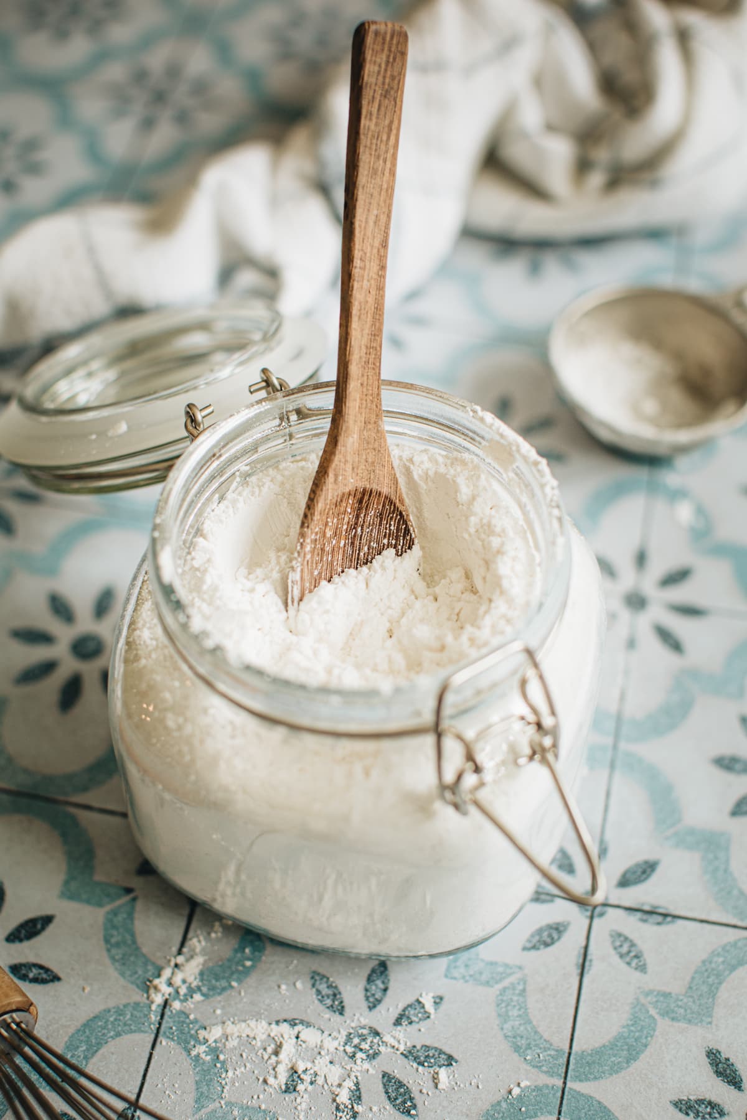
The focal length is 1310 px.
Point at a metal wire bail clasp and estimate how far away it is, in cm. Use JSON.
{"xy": [536, 751], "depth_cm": 32.3}
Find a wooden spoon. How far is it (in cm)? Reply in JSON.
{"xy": [355, 425], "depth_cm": 35.8}
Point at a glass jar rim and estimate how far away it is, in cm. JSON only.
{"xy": [340, 700], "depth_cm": 31.2}
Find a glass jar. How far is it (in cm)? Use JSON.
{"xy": [357, 758], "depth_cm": 33.5}
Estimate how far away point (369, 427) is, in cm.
36.0
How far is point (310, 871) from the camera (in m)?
0.352
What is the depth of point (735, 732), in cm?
46.1
